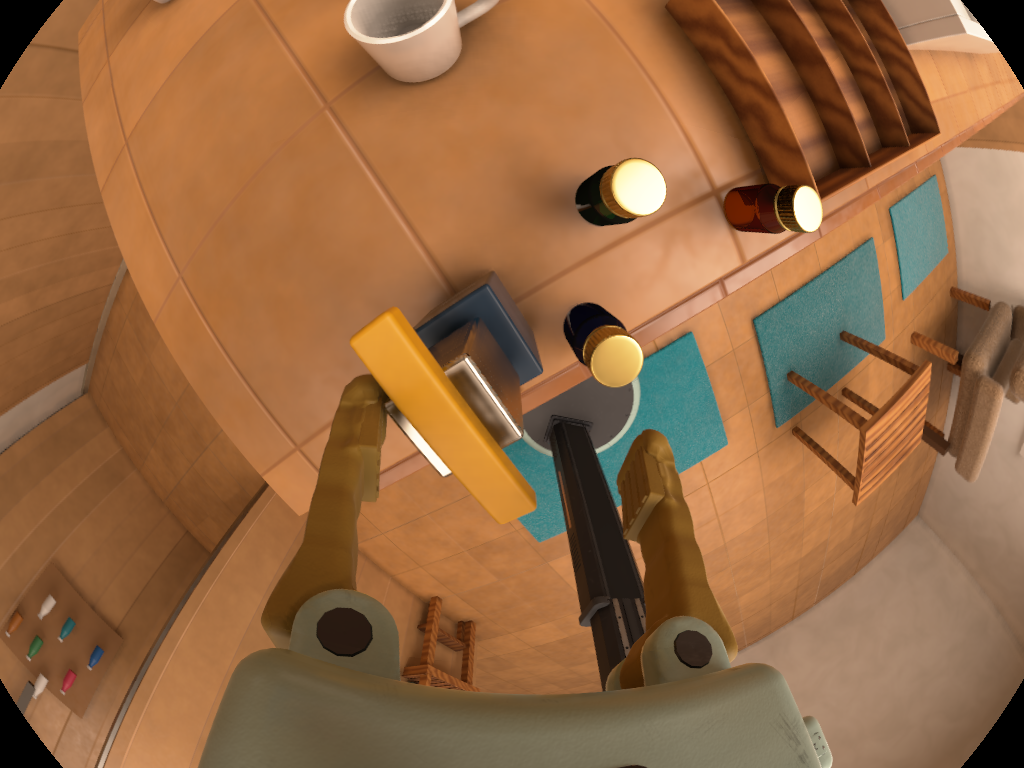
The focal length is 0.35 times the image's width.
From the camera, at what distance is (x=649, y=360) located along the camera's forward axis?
48.19 inches

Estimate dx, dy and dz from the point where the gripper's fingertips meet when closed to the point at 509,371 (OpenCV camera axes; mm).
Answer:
(-1, -25, 10)

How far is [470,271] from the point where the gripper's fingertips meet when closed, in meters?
0.134

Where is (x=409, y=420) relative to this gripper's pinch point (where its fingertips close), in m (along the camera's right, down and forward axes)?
(-0.030, -0.009, -0.033)

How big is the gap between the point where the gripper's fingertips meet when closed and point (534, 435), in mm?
1010

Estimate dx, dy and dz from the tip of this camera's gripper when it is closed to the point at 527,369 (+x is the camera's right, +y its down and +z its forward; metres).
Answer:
(0.008, -0.027, 0.038)

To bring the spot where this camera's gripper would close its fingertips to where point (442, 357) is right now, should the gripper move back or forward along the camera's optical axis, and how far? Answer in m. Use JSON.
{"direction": "back", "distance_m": 0.019}

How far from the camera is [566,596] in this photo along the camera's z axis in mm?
1810

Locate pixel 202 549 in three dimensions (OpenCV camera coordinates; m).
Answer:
(-2.322, 1.242, 1.745)

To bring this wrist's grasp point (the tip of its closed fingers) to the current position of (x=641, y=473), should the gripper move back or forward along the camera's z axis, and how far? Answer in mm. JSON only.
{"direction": "back", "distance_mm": 21}

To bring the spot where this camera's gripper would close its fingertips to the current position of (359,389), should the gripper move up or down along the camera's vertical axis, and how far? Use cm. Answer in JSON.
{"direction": "up", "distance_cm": 1.8}

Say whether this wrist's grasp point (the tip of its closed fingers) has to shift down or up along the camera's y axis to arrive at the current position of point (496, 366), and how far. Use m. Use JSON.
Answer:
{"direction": "up", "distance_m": 0.026}

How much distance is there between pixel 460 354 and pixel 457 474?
0.123 ft

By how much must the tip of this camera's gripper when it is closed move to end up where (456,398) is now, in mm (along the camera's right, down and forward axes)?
(-16, -16, -32)

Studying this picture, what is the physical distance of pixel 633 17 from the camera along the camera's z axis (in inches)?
5.77

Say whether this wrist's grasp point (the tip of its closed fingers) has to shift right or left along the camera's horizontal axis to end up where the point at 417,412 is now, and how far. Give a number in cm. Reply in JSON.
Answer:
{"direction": "left", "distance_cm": 2.7}

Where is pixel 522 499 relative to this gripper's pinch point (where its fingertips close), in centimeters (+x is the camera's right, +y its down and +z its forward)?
(0.4, 1.8, -2.2)

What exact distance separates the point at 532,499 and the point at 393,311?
0.074 metres

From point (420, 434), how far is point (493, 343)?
5.6 centimetres

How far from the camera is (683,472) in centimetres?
146.0
